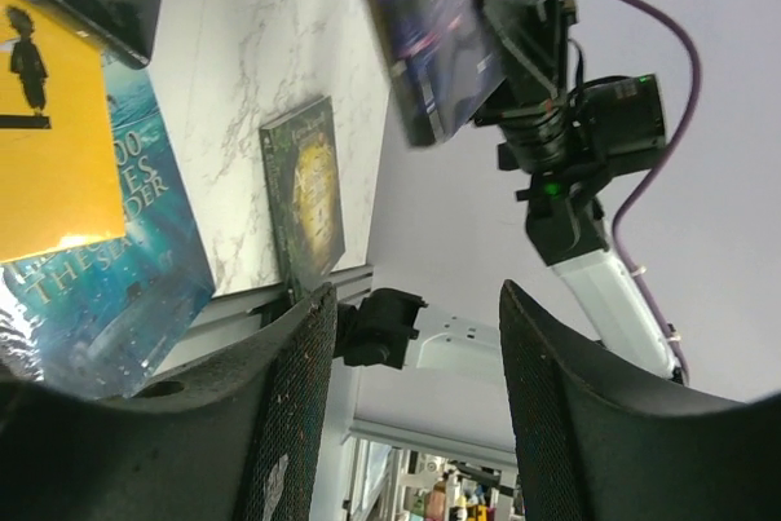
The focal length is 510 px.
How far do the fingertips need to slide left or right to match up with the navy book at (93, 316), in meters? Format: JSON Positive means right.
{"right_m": -0.186}
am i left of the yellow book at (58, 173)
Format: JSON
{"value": false}
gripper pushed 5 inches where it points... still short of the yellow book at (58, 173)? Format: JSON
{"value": false}
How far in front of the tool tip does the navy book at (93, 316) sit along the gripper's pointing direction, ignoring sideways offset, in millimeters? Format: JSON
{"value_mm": 59}
